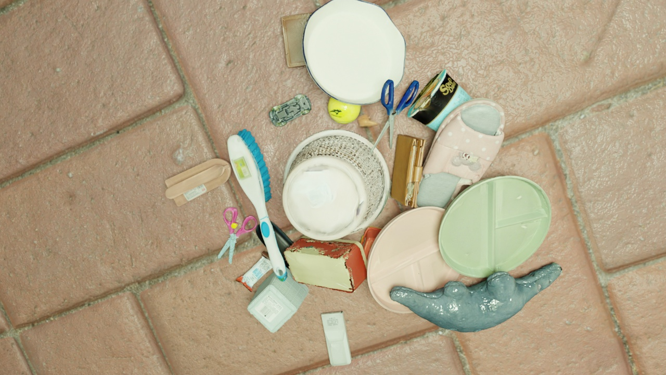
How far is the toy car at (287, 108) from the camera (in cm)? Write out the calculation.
Opposite edges: (270, 120), (310, 100)
Real size across the line of sight ≈ 9.1 cm
Apparent size = √((310 − 270)² + (120 − 100)²) = 45 px
Focal length ≈ 480 px
Depth = focal length × real size ÷ apparent size = 480 × 9.1 ÷ 45 = 97.1 cm
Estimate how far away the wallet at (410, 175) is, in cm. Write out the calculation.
Opposite edges: (411, 136), (403, 206)
Real size across the line of sight ≈ 13.7 cm
Apparent size = √((411 − 403)² + (206 − 136)²) = 70 px
Depth = focal length × real size ÷ apparent size = 480 × 13.7 ÷ 70 = 93.9 cm
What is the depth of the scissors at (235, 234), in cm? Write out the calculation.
Opposite edges: (253, 216), (230, 264)
Real size across the line of sight ≈ 11.8 cm
Apparent size = √((253 − 230)² + (264 − 216)²) = 53 px
Depth = focal length × real size ÷ apparent size = 480 × 11.8 ÷ 53 = 106.9 cm
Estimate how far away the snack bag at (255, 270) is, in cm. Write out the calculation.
Opposite edges: (266, 252), (238, 281)
Real size across the line of sight ≈ 9.0 cm
Apparent size = √((266 − 238)² + (281 − 252)²) = 40 px
Depth = focal length × real size ÷ apparent size = 480 × 9.0 ÷ 40 = 108.0 cm
